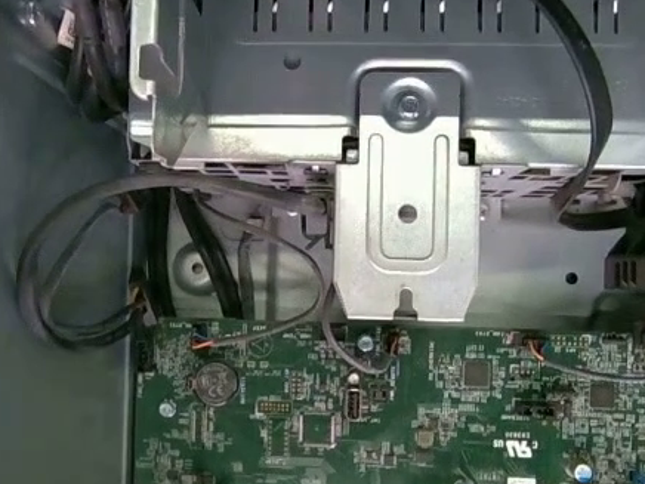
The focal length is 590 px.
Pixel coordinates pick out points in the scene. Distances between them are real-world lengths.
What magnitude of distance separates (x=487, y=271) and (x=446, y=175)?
0.11 meters

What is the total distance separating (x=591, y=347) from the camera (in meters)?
0.28

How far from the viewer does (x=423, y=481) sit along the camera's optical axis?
0.27 meters

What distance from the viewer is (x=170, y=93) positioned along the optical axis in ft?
0.51

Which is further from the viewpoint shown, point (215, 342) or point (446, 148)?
point (215, 342)

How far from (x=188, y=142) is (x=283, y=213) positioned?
9.6 centimetres

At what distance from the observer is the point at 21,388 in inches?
6.63

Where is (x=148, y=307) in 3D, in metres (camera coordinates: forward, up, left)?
(0.265, -0.030, 0.080)

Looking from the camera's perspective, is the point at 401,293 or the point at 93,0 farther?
the point at 401,293

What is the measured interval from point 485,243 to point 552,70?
0.11 metres

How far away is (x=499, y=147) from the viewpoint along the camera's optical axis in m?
0.20

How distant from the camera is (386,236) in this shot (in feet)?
0.65

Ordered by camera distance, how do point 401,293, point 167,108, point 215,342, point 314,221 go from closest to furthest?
point 167,108 → point 401,293 → point 215,342 → point 314,221

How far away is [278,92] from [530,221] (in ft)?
0.51

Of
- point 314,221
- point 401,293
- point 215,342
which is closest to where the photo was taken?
point 401,293

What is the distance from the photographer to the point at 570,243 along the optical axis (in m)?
0.29

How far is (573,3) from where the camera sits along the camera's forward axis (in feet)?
0.66

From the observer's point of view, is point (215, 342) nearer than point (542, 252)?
Yes

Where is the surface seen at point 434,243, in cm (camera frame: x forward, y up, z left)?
(19.9, -0.1, -3.7)

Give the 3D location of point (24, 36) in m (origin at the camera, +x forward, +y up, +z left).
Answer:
(0.172, 0.062, 0.090)

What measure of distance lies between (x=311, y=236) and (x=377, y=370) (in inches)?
2.90

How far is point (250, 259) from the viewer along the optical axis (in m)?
0.30

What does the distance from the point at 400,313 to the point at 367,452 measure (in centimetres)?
10.8
